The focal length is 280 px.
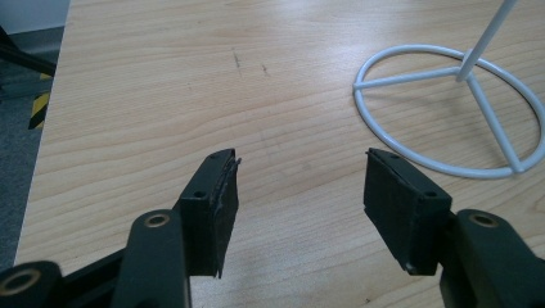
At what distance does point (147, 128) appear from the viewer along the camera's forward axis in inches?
7.79

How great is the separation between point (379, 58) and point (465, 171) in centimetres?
11.9

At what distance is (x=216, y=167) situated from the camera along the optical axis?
0.088 metres

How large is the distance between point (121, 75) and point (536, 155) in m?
0.308

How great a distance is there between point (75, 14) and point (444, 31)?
0.374 metres

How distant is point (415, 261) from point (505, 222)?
2.3 centimetres

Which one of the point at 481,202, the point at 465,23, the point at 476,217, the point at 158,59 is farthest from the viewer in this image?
the point at 465,23

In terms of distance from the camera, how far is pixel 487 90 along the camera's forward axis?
0.721 ft

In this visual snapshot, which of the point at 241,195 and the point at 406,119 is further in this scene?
the point at 406,119

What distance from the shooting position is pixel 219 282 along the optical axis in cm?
13.9

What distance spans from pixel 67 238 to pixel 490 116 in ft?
0.863

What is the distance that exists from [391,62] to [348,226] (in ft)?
0.521

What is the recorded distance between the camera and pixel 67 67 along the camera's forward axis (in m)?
0.238

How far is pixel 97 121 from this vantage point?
7.97 inches

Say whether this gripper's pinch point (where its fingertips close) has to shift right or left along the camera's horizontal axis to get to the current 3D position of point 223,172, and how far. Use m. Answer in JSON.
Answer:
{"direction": "left", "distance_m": 0.025}

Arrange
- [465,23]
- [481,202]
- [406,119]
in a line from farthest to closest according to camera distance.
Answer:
[465,23] → [406,119] → [481,202]

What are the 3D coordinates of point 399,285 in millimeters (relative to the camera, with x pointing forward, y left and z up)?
(138, -63, -65)

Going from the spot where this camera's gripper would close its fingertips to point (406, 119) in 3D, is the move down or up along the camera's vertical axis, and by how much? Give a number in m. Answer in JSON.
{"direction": "up", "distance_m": 0.027}

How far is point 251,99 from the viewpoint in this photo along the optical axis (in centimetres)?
21.5

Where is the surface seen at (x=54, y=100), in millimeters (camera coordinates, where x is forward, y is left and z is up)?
(215, 169, 42)

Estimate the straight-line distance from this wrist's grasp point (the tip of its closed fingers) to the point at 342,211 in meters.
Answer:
0.066

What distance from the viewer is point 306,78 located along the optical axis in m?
0.228

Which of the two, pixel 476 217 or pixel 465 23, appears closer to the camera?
pixel 476 217

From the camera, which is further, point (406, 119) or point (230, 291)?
point (406, 119)

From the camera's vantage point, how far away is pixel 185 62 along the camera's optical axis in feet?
0.792

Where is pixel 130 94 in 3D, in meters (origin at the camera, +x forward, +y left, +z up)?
(0.218, 0.112, 0.047)

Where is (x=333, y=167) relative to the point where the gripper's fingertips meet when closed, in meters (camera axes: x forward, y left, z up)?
(0.067, -0.029, -0.007)
